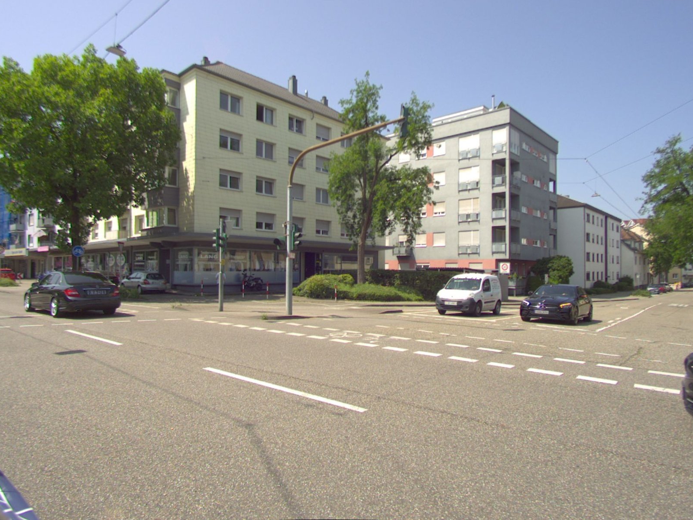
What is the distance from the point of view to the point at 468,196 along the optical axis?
50994 millimetres

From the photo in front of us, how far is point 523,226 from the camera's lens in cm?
5107

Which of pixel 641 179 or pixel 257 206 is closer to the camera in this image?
pixel 257 206

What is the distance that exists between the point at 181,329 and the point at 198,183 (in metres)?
19.9

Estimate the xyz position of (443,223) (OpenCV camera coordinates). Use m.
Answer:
(11.73, -4.36, 53.09)

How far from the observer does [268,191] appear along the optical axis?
122ft

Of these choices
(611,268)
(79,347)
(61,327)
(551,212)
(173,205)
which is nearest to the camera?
(79,347)

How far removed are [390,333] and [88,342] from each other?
7.61 meters

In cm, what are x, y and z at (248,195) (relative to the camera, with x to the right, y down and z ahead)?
(-759, -489, 3324)

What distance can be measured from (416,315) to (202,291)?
13.5 metres

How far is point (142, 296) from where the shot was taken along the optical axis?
27.5 meters

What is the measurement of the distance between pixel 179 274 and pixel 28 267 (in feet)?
151

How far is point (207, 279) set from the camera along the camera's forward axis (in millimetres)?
30335

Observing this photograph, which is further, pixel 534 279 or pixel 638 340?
pixel 534 279

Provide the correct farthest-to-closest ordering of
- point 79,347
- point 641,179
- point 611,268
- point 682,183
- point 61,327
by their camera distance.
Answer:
point 611,268
point 641,179
point 682,183
point 61,327
point 79,347

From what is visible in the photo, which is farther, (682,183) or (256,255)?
(682,183)

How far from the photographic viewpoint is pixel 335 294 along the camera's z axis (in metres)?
24.9

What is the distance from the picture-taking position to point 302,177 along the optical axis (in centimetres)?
3750

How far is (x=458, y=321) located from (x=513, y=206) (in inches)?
1452

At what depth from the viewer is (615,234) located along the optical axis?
7778 cm

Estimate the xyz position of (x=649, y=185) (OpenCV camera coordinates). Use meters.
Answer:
(26.97, -6.46, 39.48)

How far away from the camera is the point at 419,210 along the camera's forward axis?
1144 inches

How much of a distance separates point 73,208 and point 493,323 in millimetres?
24211
